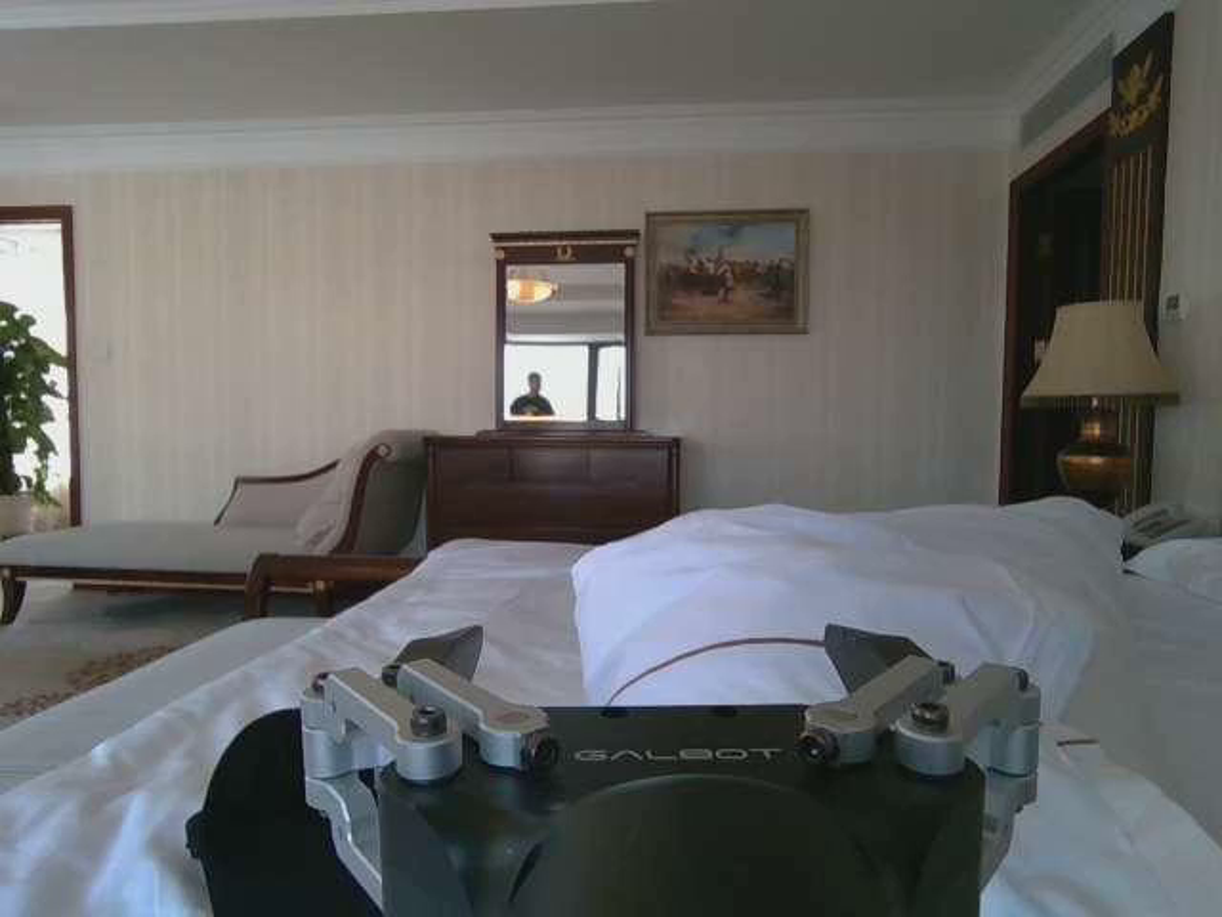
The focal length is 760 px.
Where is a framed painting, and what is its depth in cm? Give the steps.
Location: (728, 272)
Edges: (648, 272), (806, 272)
Apparent size = 806 - 648 = 158 px
True size ≈ 78.2 cm
Depth = focal length · true size / apparent size = 760 · 78.2 / 158 = 376.2 cm
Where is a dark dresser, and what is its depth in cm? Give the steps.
Location: (587, 488)
Edges: (427, 491), (679, 483)
Apparent size = √((679 - 427)² + (491 - 483)²) = 252 px
True size ≈ 114.8 cm
Depth = focal length · true size / apparent size = 760 · 114.8 / 252 = 346.2 cm
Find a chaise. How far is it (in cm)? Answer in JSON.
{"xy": [354, 505], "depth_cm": 322.1}
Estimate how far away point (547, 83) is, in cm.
343.4
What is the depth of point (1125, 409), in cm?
258.9
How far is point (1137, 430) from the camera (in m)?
2.52
